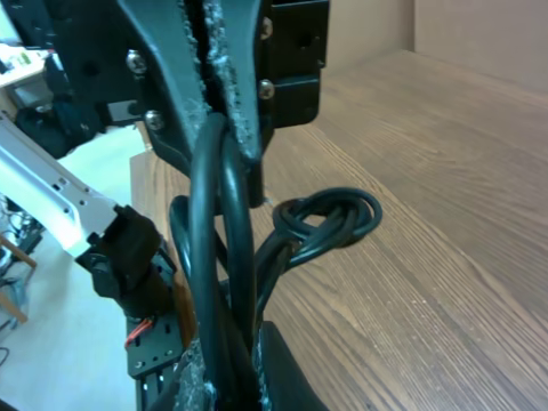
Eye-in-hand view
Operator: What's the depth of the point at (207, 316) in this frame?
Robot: 7.0 cm.
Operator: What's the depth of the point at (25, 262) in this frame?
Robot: 209.5 cm.
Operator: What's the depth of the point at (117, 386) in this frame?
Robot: 140.3 cm.
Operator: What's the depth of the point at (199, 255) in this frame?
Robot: 6.9 cm.
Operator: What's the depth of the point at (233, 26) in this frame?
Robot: 8.9 cm.
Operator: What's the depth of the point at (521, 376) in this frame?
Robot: 35.6 cm.
